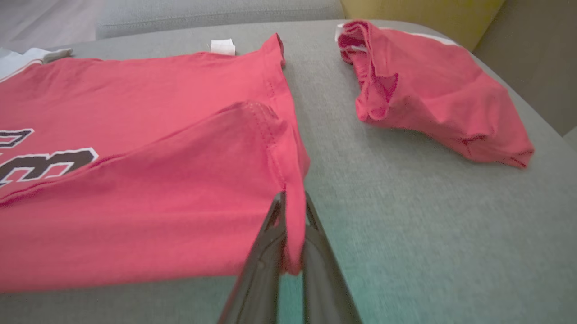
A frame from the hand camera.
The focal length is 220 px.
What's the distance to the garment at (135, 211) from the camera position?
approximately 13.8 cm
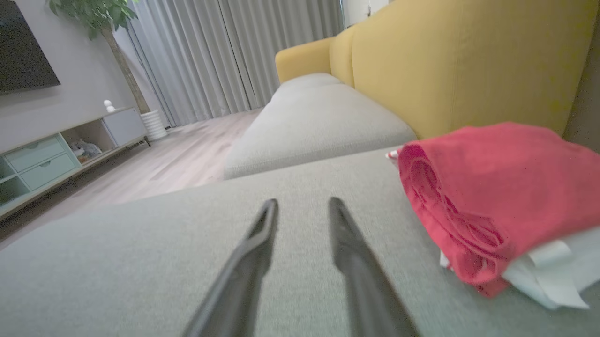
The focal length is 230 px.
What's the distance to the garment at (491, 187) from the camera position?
approximately 17.3 cm
